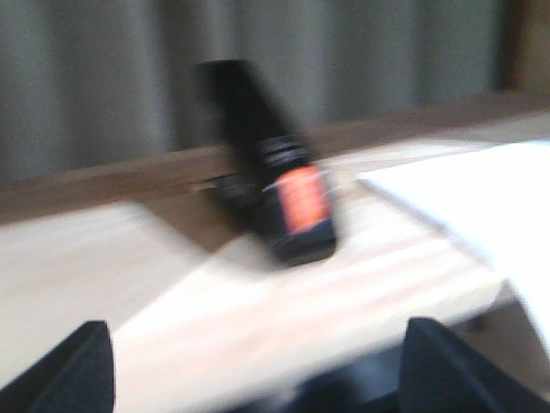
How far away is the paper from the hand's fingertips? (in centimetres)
28 centimeters.
